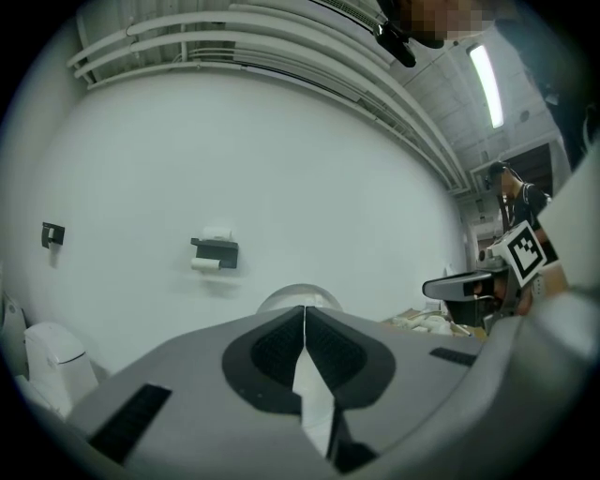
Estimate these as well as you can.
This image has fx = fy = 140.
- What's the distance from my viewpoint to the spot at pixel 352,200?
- 851mm.
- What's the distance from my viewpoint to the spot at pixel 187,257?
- 471mm.
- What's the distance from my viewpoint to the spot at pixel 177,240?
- 464mm.
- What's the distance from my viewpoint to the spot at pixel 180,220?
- 478mm.
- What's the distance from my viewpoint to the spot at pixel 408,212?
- 1126mm.
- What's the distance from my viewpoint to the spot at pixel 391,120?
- 1241mm.
